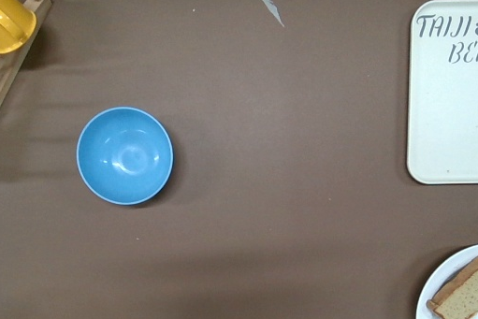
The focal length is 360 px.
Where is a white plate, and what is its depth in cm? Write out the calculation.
Location: (468, 51)
Edge pixels: (467, 0), (467, 182)
Apparent size = 182 - 0 = 182 px
Physical size ≈ 26.8 cm
Depth = focal length * physical size / apparent size = 360 * 26.8 / 182 = 53.0 cm
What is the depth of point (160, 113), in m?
0.548
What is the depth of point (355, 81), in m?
0.541
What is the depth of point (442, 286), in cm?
54.0
